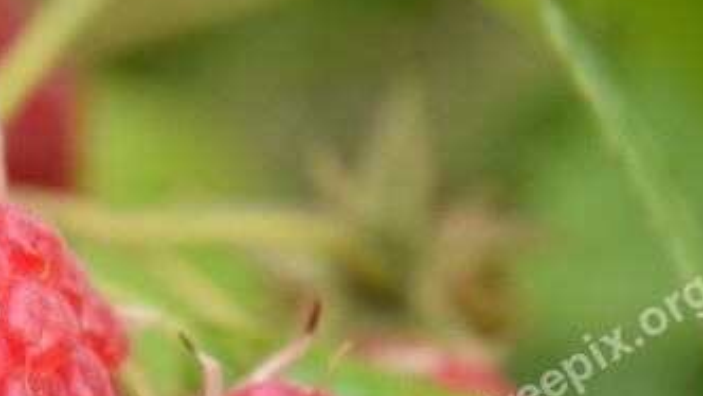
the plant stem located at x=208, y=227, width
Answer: 0.2 centimeters
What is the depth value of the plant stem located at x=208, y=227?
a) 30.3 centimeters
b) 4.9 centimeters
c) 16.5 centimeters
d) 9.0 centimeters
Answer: c
